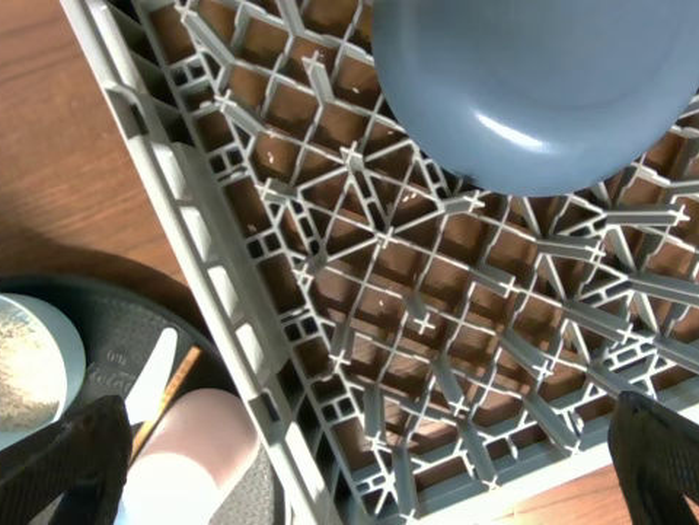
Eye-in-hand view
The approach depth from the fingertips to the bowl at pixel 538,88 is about 18.8 cm.
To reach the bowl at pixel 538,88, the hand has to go right.
